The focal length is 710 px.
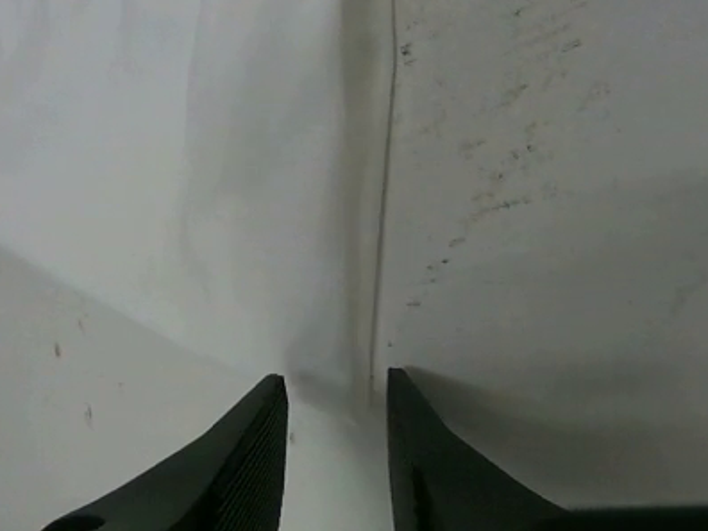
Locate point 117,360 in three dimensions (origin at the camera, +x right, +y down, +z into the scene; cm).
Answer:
(-7.7, 3.1, 22.8)

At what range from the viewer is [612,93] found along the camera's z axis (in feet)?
0.360

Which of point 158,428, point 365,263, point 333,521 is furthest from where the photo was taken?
point 158,428

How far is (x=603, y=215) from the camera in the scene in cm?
11.4

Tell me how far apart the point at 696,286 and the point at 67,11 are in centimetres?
18.6

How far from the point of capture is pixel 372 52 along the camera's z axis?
13.8 cm

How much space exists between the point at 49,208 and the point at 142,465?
9.2 cm

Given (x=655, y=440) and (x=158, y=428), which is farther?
(x=158, y=428)

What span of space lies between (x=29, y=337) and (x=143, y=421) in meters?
0.077

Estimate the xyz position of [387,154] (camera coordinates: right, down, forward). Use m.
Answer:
(0.007, -0.022, 0.141)

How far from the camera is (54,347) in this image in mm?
258

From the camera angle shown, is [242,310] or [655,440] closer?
[655,440]

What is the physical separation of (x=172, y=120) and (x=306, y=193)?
1.96 inches

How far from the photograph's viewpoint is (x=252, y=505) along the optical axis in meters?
0.103

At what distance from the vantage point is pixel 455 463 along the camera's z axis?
3.67 inches

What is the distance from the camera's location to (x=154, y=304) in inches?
8.16

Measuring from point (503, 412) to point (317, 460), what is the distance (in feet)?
0.189

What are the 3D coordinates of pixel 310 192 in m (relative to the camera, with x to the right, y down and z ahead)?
(-0.010, -0.016, 0.157)

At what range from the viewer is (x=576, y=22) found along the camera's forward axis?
111mm

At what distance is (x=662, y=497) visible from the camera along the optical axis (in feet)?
0.381

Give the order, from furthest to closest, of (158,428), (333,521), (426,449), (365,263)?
(158,428)
(333,521)
(365,263)
(426,449)

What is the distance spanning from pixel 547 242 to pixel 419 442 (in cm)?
4.3
